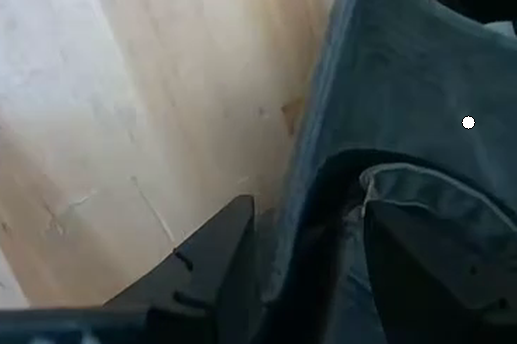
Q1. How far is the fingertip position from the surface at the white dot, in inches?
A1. Around 3.9in, I'd say.

